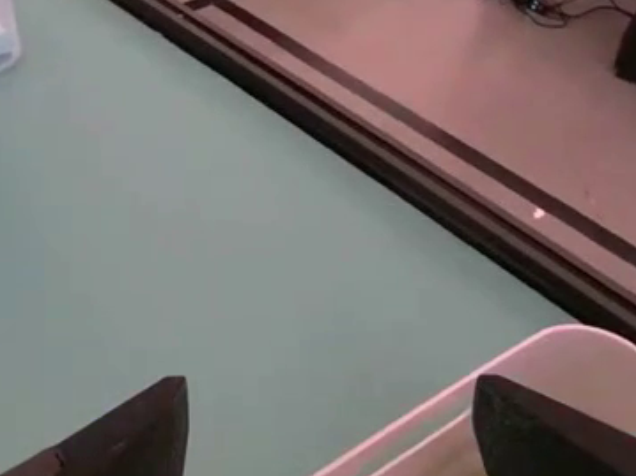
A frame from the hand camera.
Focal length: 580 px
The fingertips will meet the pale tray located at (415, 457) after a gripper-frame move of 3.7cm to the right, 6.1cm down and 6.5cm forward.
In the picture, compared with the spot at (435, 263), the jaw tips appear lower.
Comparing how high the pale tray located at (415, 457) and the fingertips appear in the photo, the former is lower.
